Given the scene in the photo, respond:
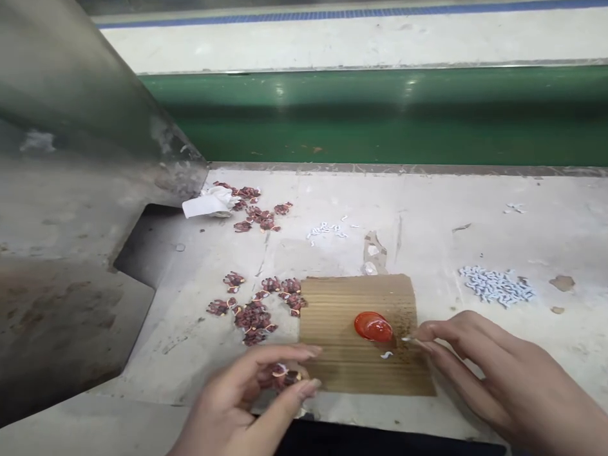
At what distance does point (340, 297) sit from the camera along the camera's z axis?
10.00 inches

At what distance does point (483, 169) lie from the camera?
0.344m

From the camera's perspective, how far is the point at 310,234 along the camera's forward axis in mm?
297

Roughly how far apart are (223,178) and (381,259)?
0.308 m

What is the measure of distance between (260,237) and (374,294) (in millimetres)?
185

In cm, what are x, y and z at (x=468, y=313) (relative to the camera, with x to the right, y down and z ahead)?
(13.5, 9.4, 16.9)

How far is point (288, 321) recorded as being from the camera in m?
0.245

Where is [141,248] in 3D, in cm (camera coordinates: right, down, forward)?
(-24.5, 4.0, 30.0)

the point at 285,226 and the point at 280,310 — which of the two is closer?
the point at 280,310

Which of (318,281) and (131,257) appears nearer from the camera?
(318,281)

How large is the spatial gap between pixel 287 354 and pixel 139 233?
0.310 m

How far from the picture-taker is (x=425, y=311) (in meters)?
0.245

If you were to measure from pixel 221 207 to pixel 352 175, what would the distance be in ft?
0.721

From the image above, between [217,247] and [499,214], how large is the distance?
41.8cm

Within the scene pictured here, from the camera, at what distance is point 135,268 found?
287 millimetres

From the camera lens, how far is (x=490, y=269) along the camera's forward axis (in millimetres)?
270

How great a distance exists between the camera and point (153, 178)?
243mm

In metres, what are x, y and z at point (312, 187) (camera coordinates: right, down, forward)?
(0.014, -0.088, 0.339)

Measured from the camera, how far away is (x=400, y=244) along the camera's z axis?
287 millimetres

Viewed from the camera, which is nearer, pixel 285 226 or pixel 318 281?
pixel 318 281

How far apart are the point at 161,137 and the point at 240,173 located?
0.128 metres
